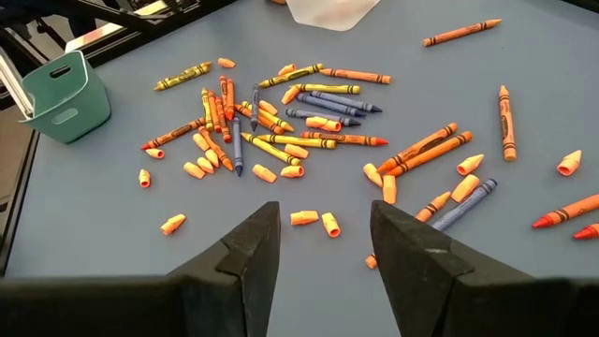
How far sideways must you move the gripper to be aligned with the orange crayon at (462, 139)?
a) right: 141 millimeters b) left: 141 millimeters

a

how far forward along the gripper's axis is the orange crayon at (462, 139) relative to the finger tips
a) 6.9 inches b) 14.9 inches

a

